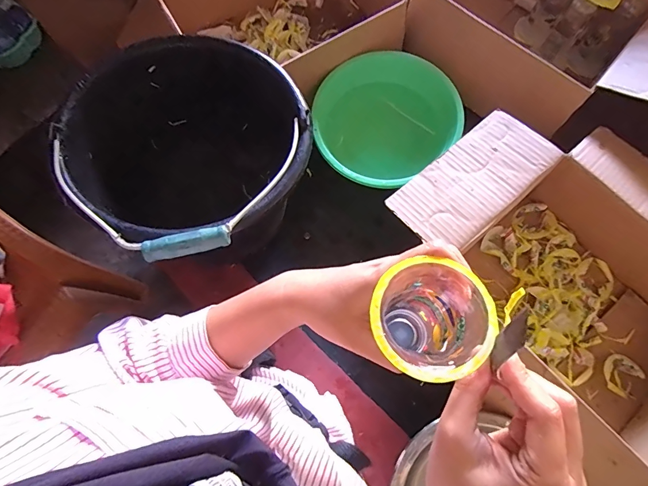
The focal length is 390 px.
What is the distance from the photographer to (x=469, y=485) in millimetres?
202

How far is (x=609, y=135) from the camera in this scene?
0.55 m

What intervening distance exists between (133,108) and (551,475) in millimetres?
558

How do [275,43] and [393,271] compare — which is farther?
[275,43]

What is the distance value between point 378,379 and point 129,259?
1.05 metres

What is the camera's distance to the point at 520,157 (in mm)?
526

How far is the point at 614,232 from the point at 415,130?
36.4 cm

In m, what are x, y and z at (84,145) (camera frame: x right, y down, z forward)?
(-0.290, -0.118, 0.474)

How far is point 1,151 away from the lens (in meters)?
1.17

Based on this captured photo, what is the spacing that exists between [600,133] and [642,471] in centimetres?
43.6

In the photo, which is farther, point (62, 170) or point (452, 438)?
point (62, 170)

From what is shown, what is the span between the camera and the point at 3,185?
1.20m

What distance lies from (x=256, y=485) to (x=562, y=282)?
1.784 ft

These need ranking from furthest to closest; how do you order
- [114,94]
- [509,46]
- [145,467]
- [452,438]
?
1. [509,46]
2. [114,94]
3. [452,438]
4. [145,467]

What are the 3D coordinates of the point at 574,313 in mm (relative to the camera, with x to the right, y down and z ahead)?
(370, 104, 559)

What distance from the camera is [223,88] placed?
577 millimetres

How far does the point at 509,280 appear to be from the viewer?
0.59m

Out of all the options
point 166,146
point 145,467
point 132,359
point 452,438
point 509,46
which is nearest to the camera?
point 145,467

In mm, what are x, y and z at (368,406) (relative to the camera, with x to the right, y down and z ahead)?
(64, 233, 547)

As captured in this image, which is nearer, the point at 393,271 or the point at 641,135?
the point at 393,271

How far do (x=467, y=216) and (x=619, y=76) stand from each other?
0.31 metres

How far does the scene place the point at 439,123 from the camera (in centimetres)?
58.9

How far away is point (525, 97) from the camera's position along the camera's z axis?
670 mm
